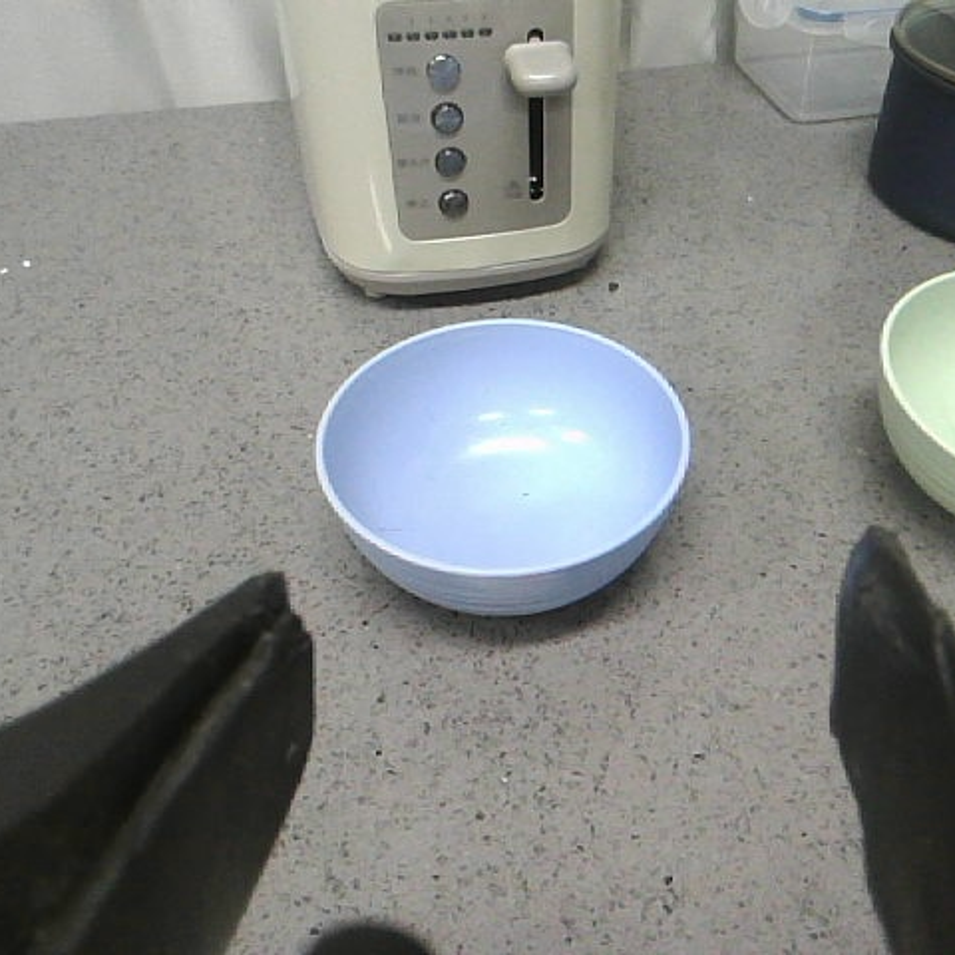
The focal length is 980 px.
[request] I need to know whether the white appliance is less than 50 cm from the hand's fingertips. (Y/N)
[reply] Y
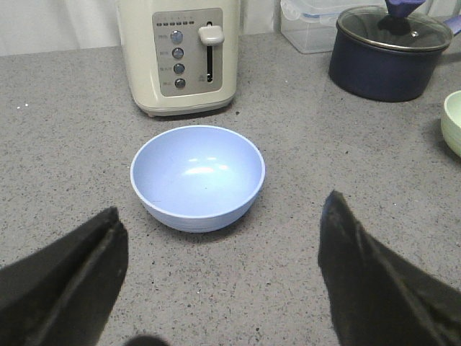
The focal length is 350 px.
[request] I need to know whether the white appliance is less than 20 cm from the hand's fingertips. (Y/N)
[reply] N
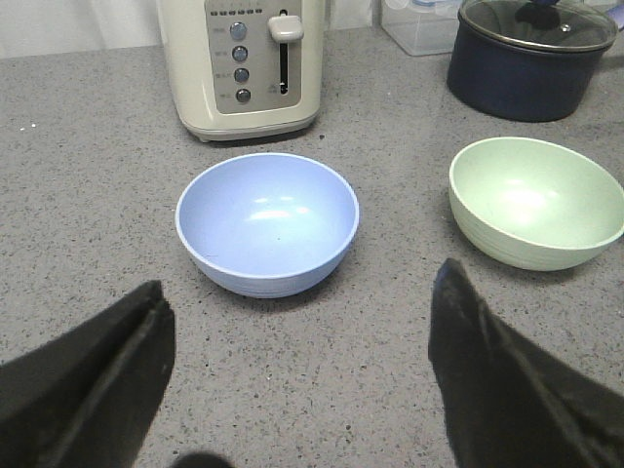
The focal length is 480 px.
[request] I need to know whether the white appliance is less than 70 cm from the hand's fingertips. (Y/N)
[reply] Y
